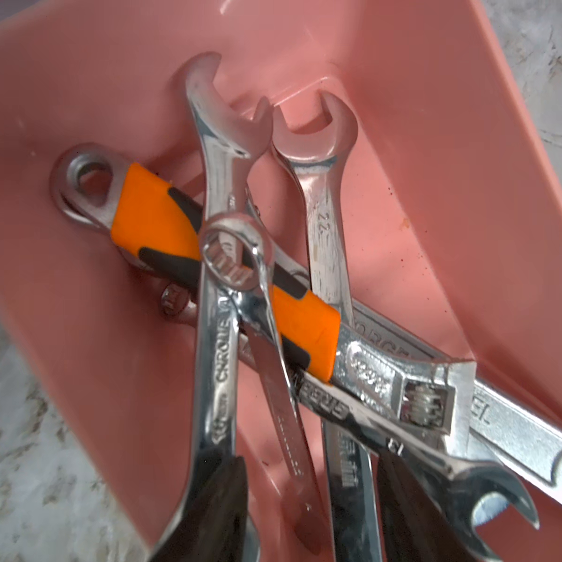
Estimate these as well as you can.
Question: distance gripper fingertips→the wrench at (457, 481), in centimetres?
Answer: Roughly 4.6cm

